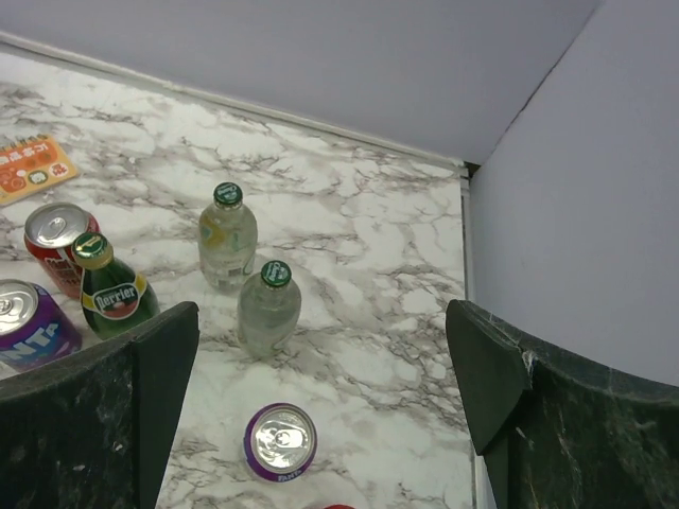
how far is the surface at (40, 327) from the surface at (129, 473) in real life
=> 13.6 inches
how far is the surface at (446, 141) from the surface at (466, 320) in real life
=> 26.2 inches
how far is the surface at (59, 401) from the surface at (516, 405) in real life
=> 3.6 inches
the camera and the surface at (129, 473) more than 6 inches apart? Reply YES or NO.
=> NO
Need the camera-distance difference: the surface at (446, 141) minus the surface at (516, 405).
=> 25.3 inches
How far away from the viewer does the surface at (318, 353) sit?
=> 20.4 inches
